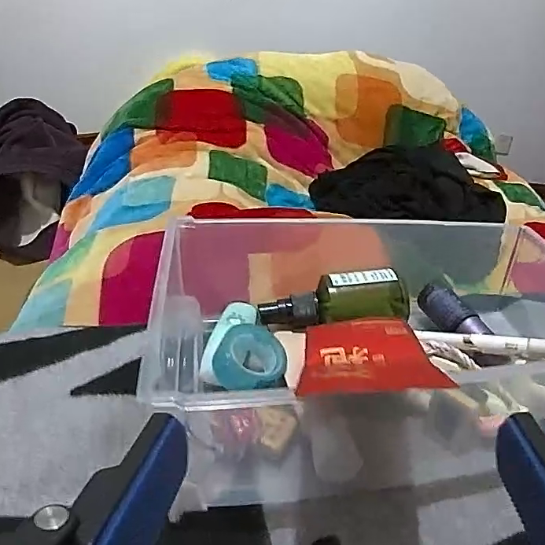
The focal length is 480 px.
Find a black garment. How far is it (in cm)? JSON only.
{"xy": [26, 134], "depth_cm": 75.2}
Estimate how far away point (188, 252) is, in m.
0.294
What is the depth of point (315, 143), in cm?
86.3
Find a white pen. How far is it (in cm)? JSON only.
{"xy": [467, 340], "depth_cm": 29.3}
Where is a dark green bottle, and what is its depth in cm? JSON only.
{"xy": [344, 294], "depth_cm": 30.0}
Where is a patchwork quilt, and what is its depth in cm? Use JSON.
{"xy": [222, 138], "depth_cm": 76.3}
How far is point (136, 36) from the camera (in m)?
1.400
